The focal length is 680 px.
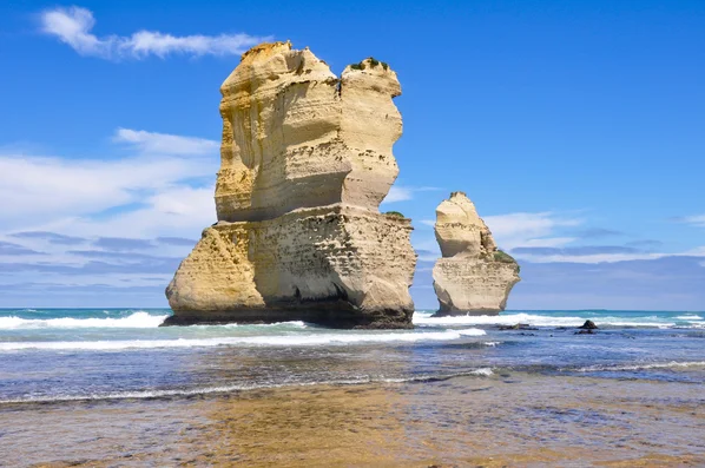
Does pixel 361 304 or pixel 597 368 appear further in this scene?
pixel 361 304

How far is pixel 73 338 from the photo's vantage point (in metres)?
21.9

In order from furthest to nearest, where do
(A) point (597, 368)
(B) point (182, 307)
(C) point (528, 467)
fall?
1. (B) point (182, 307)
2. (A) point (597, 368)
3. (C) point (528, 467)

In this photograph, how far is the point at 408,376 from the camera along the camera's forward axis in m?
12.3

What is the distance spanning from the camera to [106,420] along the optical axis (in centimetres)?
788

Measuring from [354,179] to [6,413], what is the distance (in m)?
23.1

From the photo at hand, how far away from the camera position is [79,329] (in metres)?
29.3

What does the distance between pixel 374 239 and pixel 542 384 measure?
18.8 m

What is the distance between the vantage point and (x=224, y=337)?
22.5 meters

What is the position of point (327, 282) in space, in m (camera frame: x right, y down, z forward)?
(-1.11, 2.12, 29.97)

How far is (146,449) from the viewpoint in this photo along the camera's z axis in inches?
252

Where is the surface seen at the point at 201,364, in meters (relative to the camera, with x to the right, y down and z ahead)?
(-3.09, 2.67, 13.89)

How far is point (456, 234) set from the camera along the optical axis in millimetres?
58531

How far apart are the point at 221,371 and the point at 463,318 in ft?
148

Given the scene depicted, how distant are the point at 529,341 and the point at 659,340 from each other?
7363 millimetres

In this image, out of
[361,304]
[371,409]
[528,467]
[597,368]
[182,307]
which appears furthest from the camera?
[182,307]

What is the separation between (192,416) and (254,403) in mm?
1111

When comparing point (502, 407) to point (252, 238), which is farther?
point (252, 238)

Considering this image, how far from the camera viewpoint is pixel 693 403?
971 centimetres

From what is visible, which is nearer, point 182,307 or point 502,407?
point 502,407

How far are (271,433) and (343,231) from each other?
21996 millimetres

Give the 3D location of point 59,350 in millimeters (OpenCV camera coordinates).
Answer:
(-7418, 2955, 17268)

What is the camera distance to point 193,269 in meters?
34.9
